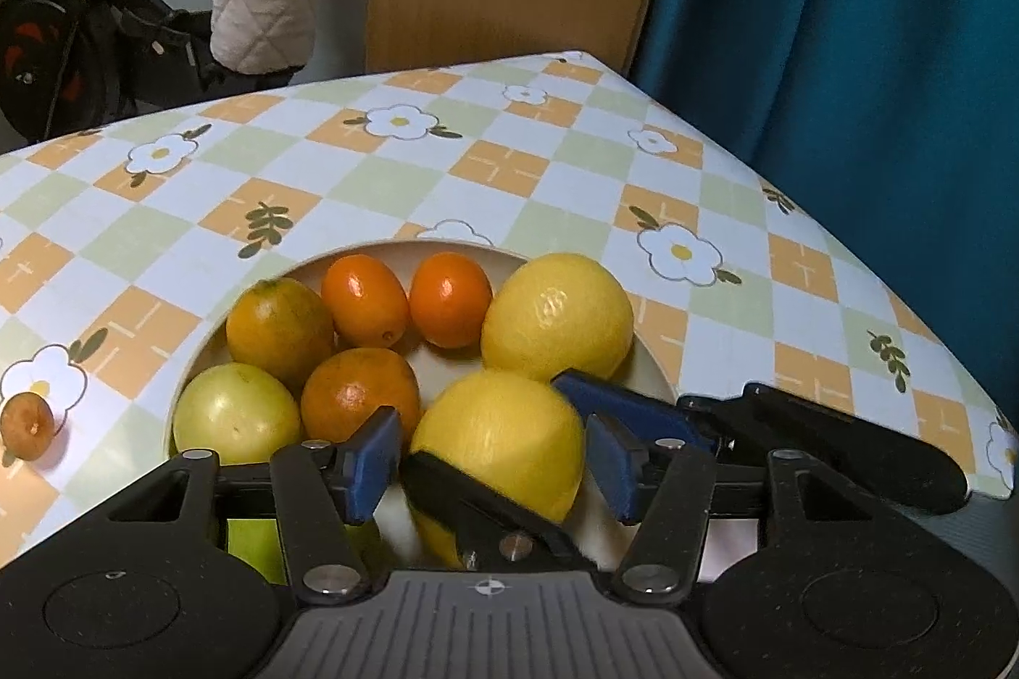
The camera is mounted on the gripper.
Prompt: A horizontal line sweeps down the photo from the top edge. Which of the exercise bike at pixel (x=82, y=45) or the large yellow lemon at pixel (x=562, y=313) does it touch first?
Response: the exercise bike

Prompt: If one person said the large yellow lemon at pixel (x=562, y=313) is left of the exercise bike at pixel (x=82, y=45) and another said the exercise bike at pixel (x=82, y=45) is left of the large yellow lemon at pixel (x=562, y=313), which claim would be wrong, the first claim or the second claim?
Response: the first claim

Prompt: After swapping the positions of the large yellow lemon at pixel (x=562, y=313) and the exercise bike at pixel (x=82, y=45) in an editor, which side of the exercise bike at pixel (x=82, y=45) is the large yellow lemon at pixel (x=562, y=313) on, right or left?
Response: left

